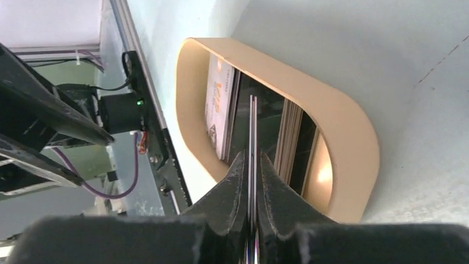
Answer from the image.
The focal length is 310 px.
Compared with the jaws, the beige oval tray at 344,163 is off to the right.
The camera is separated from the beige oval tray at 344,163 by 0.14 metres.
